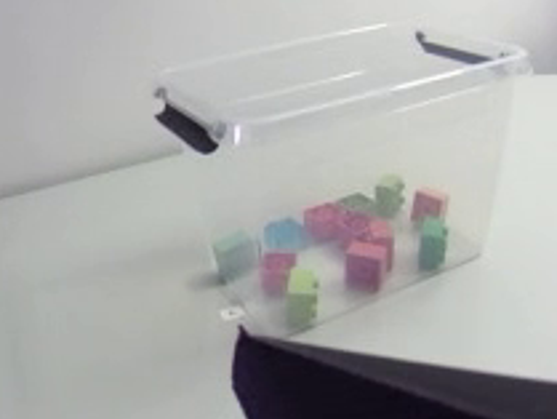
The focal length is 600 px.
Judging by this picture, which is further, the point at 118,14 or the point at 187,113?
the point at 118,14

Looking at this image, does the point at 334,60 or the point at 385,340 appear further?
the point at 334,60

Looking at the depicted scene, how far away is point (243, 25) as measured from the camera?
2.665ft

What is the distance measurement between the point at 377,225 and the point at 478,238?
13.3 centimetres

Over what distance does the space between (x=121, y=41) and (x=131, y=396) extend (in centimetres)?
49.4

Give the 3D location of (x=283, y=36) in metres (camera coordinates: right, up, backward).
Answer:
(0.017, 0.243, -0.847)

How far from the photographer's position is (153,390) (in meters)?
0.408

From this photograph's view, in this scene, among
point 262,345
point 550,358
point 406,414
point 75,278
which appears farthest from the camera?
point 75,278

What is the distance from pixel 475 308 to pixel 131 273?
311 mm

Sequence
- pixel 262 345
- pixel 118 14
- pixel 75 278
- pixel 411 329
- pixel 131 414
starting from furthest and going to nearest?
pixel 118 14 → pixel 75 278 → pixel 411 329 → pixel 131 414 → pixel 262 345

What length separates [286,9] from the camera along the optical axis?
2.735 feet

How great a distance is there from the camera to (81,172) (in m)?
0.780

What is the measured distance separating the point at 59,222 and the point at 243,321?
0.291m

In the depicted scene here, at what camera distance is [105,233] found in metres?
0.626

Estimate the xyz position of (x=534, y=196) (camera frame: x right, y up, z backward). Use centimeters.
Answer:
(29.1, 1.2, -63.3)

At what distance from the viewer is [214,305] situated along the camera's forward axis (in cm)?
50.0

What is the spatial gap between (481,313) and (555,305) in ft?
0.232

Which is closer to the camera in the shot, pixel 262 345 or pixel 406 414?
pixel 406 414

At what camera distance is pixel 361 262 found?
46.3 centimetres

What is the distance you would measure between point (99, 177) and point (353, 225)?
435 millimetres

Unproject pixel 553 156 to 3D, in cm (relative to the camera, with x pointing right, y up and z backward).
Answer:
(36.2, 6.1, -72.1)

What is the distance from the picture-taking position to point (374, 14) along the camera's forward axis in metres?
0.906

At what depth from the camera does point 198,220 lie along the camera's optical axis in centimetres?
64.0
